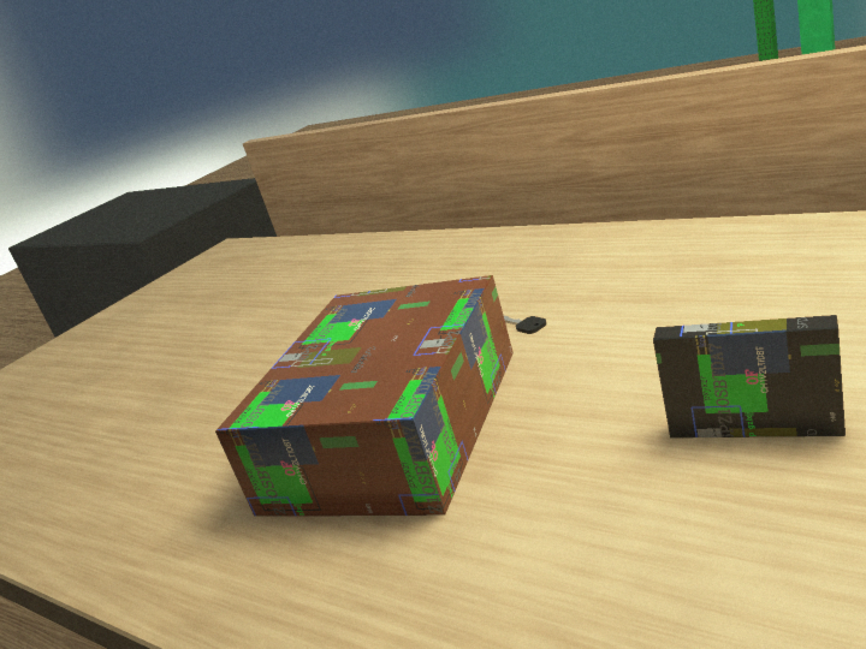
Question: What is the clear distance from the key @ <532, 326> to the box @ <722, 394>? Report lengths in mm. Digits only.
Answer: 193

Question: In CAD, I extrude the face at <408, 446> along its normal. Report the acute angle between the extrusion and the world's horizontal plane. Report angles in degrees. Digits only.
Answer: 0

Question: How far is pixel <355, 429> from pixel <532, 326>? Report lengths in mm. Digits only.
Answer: 256

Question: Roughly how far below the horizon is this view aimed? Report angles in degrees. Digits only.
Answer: 24

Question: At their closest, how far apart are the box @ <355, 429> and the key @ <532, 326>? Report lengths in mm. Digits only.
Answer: 34

